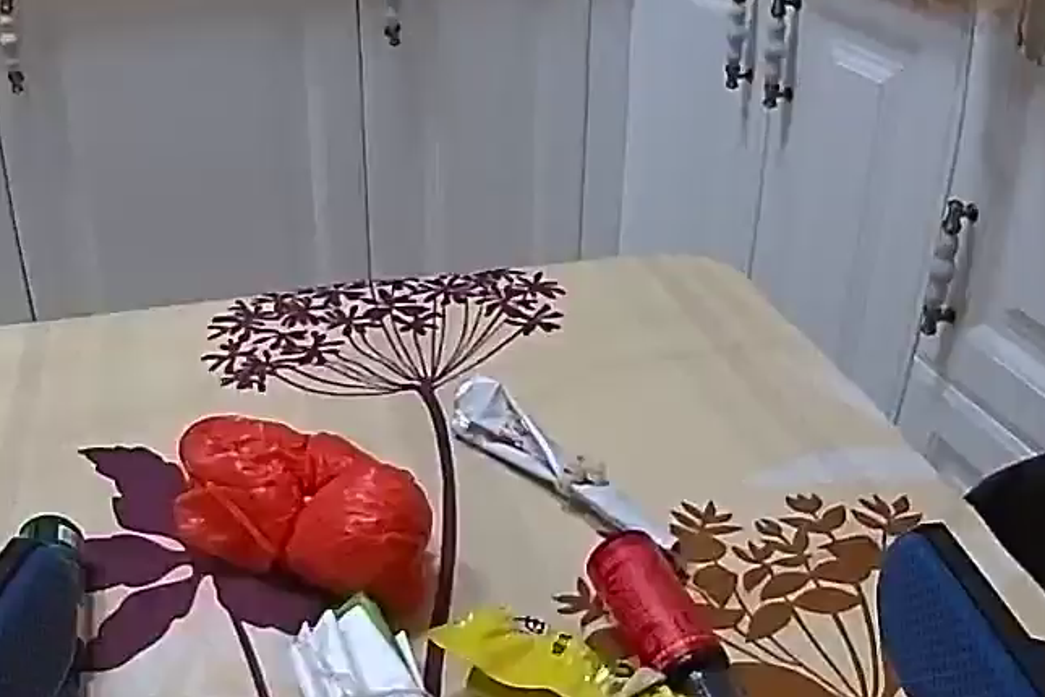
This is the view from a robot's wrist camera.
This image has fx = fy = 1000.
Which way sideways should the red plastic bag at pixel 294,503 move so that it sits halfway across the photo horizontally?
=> Right.
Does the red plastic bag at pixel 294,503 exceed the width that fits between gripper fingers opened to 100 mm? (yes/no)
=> No.
